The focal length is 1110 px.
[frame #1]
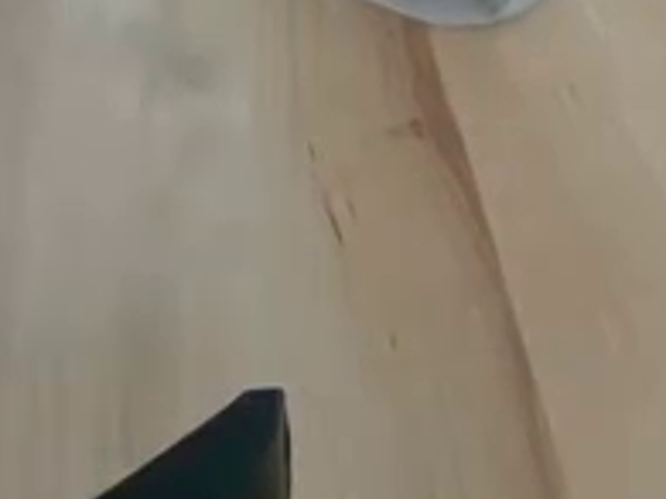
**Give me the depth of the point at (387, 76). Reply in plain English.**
Roughly 26.5 centimetres from the viewpoint.

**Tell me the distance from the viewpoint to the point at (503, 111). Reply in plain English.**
Somewhere near 25.5 centimetres.

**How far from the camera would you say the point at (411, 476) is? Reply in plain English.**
Estimated at 18.8 centimetres.

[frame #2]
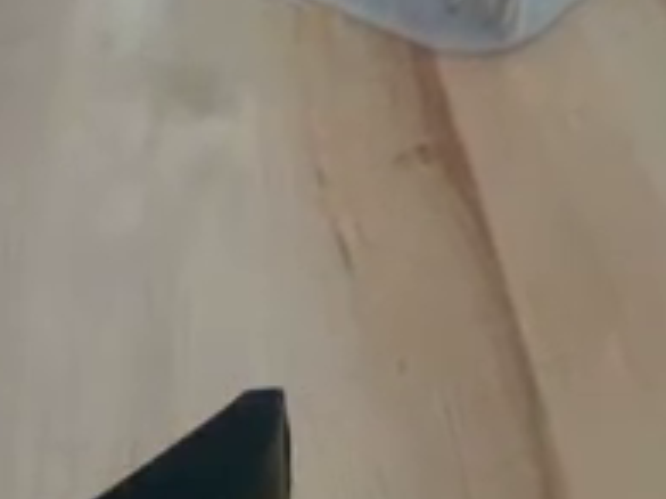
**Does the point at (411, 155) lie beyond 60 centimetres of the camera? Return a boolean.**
false

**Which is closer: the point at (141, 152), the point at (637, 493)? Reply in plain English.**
That's the point at (637, 493).

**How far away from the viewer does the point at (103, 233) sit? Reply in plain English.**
Close to 23.8 centimetres.

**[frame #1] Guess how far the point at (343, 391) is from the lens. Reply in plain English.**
I'd estimate 20.1 centimetres.

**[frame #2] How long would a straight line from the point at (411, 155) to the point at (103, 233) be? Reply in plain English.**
They're about 7.0 centimetres apart.

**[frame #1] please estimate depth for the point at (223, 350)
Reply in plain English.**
Depth: 20.9 centimetres.

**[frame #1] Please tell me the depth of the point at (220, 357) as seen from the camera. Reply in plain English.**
The depth is 20.7 centimetres.

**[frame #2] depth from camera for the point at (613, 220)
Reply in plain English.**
23.7 centimetres, roughly.

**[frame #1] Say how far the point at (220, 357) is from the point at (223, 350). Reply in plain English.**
That's roughly 0.2 centimetres.

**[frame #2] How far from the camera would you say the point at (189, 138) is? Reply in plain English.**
Approximately 26.0 centimetres.

